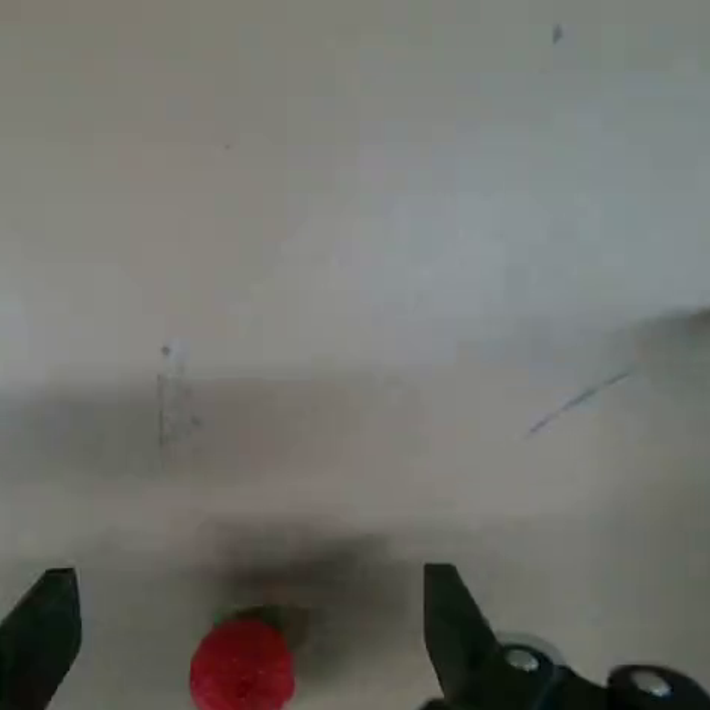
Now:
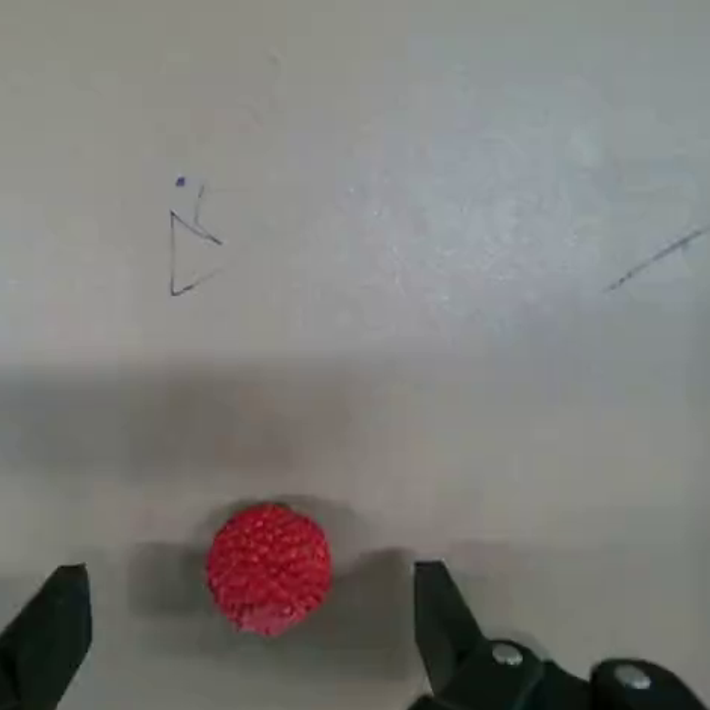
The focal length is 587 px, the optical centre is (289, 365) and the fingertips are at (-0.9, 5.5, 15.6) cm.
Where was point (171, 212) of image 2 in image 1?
[158, 375]
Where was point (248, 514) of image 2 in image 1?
[223, 637]
